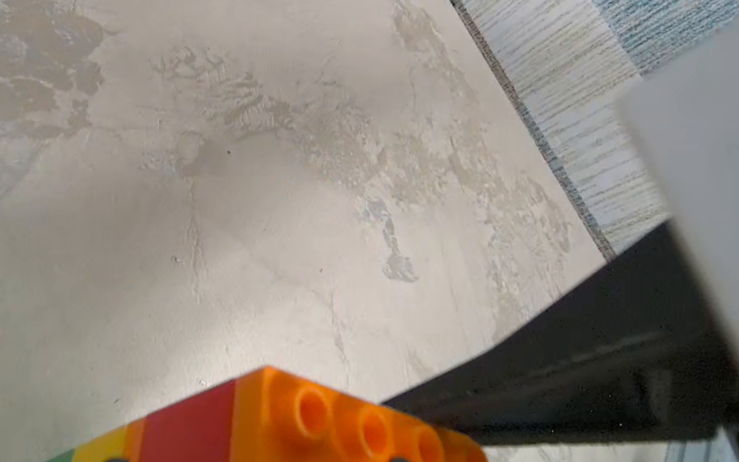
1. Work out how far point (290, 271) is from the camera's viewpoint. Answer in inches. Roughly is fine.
~12 in
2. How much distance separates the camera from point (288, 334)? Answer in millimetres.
~276 mm
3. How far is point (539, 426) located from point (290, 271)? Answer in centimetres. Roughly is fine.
~17 cm
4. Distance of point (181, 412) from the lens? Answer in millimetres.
~109 mm
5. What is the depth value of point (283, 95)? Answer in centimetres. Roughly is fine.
~34 cm
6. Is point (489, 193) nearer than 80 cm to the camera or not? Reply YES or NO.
YES
